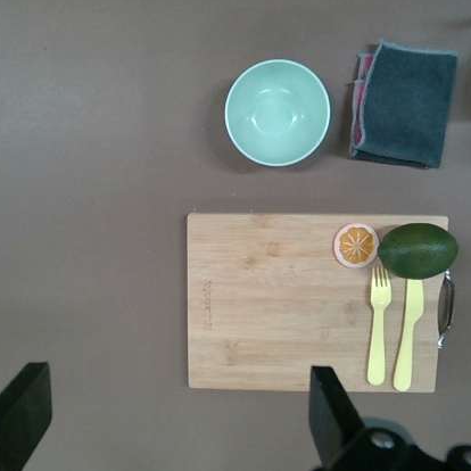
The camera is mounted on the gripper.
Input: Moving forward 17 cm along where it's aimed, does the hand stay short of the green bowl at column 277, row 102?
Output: Yes.
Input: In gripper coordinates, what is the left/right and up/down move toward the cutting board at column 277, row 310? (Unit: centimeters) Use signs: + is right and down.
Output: [+9.7, +11.0]
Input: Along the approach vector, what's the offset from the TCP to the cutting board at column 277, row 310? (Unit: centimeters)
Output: 39.9
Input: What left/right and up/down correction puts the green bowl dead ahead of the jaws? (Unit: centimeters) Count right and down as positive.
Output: [+9.2, -15.3]
